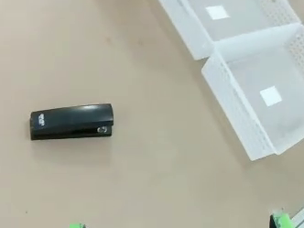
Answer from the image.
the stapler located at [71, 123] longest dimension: 114 mm
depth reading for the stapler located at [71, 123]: 431 mm
